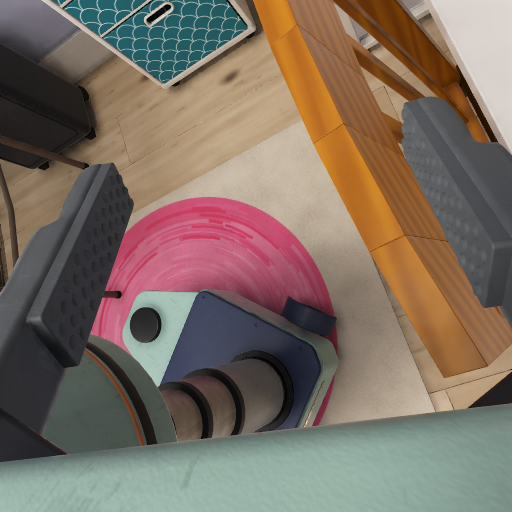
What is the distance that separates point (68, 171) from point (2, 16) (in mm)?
558

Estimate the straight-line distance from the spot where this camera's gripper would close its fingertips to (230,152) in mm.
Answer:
1432

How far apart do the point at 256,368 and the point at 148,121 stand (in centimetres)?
106.0

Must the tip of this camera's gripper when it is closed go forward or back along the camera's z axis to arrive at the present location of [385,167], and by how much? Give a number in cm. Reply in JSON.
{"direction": "forward", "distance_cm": 15.3}

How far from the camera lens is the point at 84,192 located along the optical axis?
4.72 inches

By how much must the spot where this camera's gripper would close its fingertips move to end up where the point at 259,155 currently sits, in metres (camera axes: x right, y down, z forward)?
(0.011, -0.294, 1.342)

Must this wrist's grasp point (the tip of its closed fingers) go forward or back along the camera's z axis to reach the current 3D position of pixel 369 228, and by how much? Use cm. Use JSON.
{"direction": "forward", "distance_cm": 12.2}

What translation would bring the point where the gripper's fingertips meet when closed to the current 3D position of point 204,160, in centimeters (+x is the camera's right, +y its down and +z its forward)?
(-17.6, -29.7, 143.3)

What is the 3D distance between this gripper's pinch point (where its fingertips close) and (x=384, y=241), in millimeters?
137

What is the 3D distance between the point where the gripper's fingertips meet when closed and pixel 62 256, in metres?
0.060

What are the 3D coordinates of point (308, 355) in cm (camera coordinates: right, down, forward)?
(12.5, 23.6, 109.3)

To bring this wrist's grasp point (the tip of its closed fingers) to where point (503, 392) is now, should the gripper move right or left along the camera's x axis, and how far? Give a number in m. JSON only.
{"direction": "right", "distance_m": 0.031}

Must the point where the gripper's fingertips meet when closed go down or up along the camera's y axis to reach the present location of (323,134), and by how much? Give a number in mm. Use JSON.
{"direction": "up", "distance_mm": 43}

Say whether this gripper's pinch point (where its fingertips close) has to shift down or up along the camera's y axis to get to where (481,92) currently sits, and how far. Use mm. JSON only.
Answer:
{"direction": "up", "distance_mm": 105}

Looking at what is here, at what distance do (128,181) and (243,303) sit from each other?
74.2cm

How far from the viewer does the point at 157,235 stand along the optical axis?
1608 mm

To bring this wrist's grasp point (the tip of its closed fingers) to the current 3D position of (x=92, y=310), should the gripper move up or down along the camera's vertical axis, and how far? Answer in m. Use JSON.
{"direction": "down", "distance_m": 0.041}

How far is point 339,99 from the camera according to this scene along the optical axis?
28.0 centimetres

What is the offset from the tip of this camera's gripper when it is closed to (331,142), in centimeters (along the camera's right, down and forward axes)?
(4.3, -3.8, 13.7)

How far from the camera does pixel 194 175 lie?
1576mm
